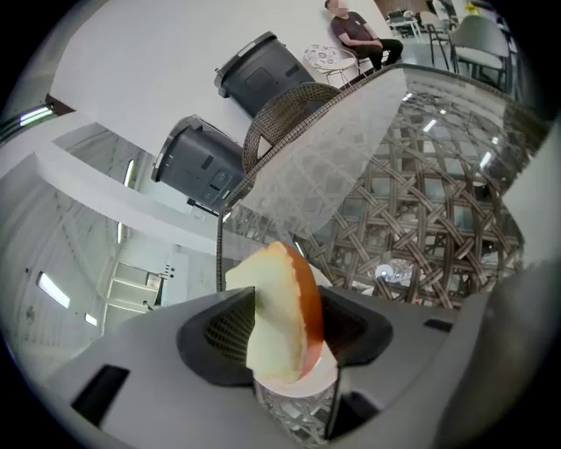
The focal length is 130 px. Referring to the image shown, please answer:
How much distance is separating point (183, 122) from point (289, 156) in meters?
0.985

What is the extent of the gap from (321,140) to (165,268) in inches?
173.01

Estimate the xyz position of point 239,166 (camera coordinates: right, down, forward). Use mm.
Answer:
(-352, -468, 1007)

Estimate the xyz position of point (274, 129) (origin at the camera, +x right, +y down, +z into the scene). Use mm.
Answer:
(-41, -480, 594)

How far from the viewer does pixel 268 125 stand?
0.583 m

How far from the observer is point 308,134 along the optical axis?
0.240m

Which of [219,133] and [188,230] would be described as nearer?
[219,133]

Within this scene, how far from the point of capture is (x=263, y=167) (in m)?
0.290

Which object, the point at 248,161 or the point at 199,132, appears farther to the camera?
the point at 199,132

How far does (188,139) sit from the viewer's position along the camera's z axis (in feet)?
2.304

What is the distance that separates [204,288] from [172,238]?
2.001 metres

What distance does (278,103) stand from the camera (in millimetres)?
507

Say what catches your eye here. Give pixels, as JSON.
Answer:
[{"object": "small white plate", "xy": [299, 384]}]

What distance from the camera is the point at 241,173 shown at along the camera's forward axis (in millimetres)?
1023

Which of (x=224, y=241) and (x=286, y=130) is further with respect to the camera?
(x=286, y=130)

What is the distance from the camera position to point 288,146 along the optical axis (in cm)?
26.3

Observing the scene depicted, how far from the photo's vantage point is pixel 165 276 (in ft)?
8.798

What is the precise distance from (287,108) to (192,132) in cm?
67.8
